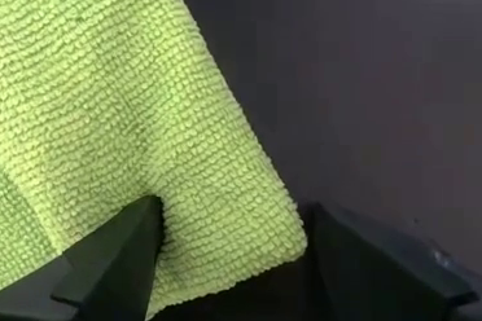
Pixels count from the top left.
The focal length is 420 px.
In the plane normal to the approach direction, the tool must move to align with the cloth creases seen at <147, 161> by 22 mm left and 20 mm up.
